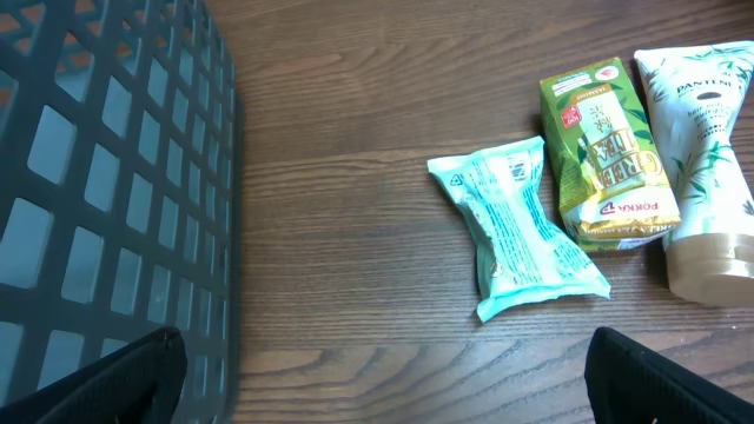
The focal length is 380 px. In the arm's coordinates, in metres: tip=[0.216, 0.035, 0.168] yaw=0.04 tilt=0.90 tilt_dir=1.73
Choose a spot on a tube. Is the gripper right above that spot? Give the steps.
Tube: pixel (695, 77)
Where the gripper would land: (415, 374)
Error right in the picture ≈ 0.209 m
Error up in the picture ≈ 0.196 m
Picture right, in the arm's axes = (cos(yaw), sin(yaw)) = (cos(0.04), sin(0.04)) = (0.999, 0.040)
Picture up, in the arm's axes = (-sin(yaw), cos(yaw)) = (-0.040, 0.999)
Move = error right × picture right + error up × picture up = 0.209 × (0.999, 0.040) + 0.196 × (-0.040, 0.999) = (0.201, 0.204) m
New position = tip + move = (0.216, 0.035) + (0.201, 0.204) = (0.417, 0.239) m
Distance to move = √(0.201² + 0.204²) = 0.286 m
Lined up (within 0.02 m)? 0.286 ≥ 0.02, so no
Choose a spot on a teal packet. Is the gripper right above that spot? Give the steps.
Teal packet: pixel (535, 269)
Where the gripper would land: (415, 374)
Error right in the picture ≈ 0.078 m
Error up in the picture ≈ 0.060 m
Picture right, in the arm's axes = (cos(yaw), sin(yaw)) = (cos(0.04), sin(0.04)) = (0.999, 0.040)
Picture up, in the arm's axes = (-sin(yaw), cos(yaw)) = (-0.040, 0.999)
Move = error right × picture right + error up × picture up = 0.078 × (0.999, 0.040) + 0.060 × (-0.040, 0.999) = (0.076, 0.063) m
New position = tip + move = (0.216, 0.035) + (0.076, 0.063) = (0.292, 0.098) m
Distance to move = √(0.076² + 0.063²) = 0.099 m
Lined up (within 0.02 m)? 0.099 ≥ 0.02, so no
